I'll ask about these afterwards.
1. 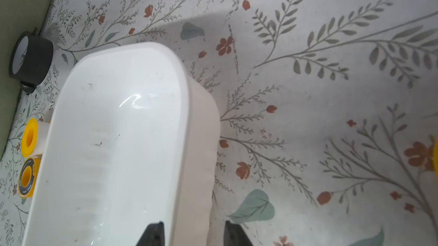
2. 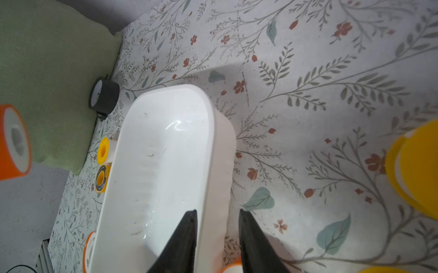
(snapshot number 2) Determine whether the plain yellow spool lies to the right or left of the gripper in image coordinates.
left
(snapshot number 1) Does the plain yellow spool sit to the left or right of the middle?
left
